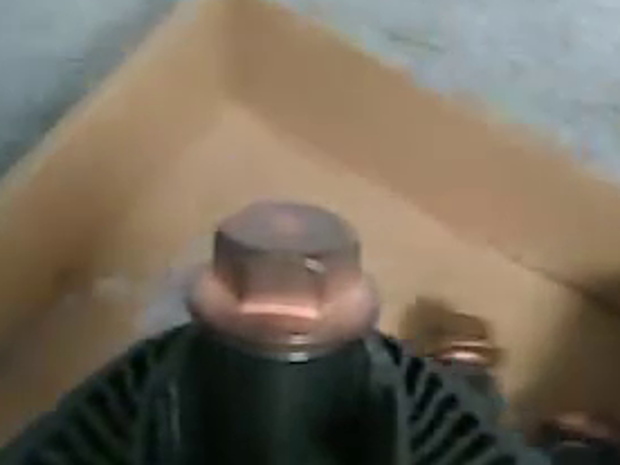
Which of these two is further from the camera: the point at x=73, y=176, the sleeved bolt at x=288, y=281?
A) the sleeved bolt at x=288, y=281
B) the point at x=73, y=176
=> B
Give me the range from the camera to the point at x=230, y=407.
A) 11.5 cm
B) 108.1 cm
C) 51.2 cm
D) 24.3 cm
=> A
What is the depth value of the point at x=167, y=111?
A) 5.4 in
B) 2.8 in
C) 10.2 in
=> C
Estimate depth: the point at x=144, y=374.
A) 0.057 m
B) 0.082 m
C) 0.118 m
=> C
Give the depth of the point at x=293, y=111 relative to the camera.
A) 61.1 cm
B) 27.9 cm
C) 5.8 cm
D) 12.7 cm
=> B
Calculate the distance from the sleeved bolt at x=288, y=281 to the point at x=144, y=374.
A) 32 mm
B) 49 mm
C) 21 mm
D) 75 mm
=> C
